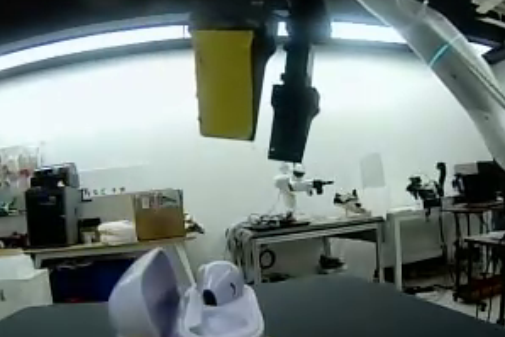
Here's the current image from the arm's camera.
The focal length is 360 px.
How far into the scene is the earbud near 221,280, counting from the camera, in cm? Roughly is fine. 11
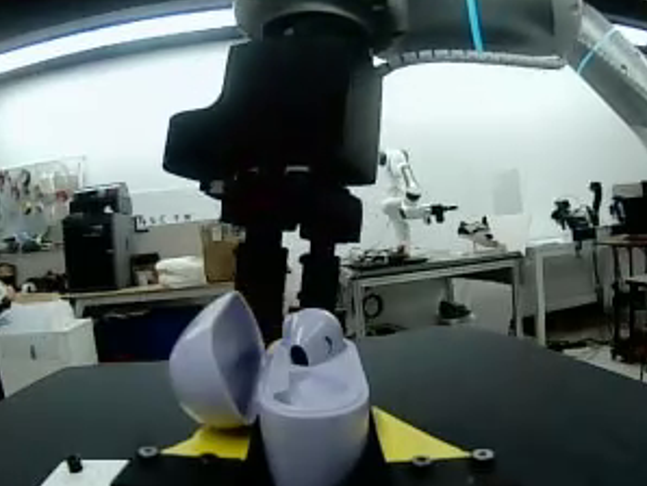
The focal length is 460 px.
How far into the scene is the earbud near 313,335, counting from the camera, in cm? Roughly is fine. 11
